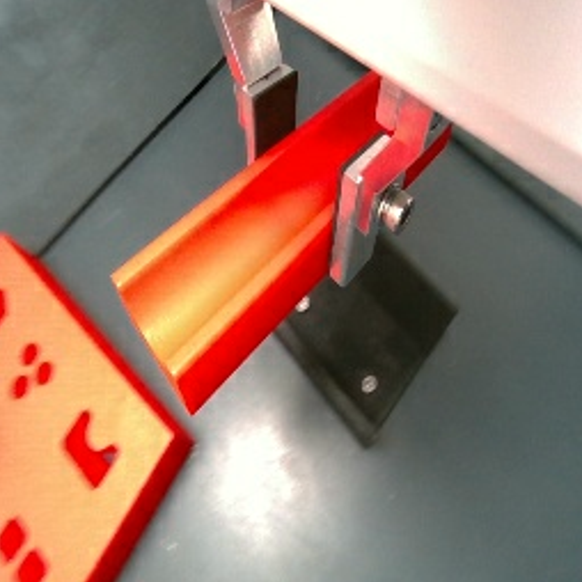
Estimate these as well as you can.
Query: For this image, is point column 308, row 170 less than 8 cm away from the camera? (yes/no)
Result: no
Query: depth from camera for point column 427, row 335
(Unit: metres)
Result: 0.289 m
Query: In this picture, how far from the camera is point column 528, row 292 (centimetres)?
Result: 30.7 cm
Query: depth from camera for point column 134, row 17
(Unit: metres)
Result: 0.360 m
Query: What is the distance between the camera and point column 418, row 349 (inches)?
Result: 11.6 in
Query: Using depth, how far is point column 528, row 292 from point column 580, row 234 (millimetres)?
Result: 59 mm
